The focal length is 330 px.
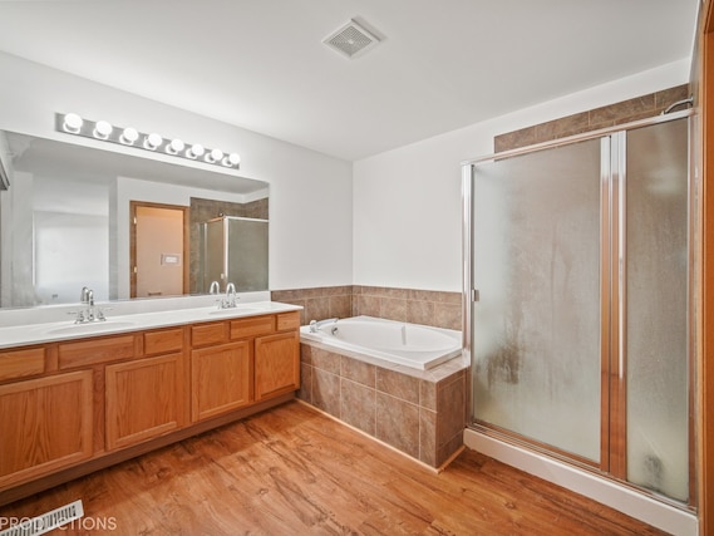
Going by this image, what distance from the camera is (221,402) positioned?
239 centimetres

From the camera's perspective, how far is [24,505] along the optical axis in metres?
1.67

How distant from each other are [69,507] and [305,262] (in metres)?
2.44

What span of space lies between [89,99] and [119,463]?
7.81 feet

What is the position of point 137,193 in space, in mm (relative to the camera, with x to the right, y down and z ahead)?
(-1637, -551, 2445)

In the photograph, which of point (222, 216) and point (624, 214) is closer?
point (624, 214)

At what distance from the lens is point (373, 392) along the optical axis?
2.36 m

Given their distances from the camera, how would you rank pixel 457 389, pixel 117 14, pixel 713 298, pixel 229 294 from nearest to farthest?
1. pixel 713 298
2. pixel 117 14
3. pixel 457 389
4. pixel 229 294

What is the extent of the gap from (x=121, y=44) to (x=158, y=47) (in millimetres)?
202

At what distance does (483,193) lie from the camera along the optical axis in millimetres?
2293

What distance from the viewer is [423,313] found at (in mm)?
3325

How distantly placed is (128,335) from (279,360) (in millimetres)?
1126

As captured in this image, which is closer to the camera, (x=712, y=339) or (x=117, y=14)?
(x=712, y=339)

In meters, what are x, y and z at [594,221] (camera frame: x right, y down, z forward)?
(1.30, -0.26, 1.85)

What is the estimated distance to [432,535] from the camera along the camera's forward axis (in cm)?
154

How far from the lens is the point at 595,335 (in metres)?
1.84

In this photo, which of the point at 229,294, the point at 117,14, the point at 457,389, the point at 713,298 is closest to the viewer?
the point at 713,298

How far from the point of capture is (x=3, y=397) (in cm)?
159

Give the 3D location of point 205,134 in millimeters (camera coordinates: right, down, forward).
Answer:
(-1292, -1129, 2799)

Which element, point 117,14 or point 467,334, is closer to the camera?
point 117,14

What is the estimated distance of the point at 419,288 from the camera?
3.38m

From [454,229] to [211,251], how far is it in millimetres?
2180

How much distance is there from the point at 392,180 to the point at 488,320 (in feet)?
6.44
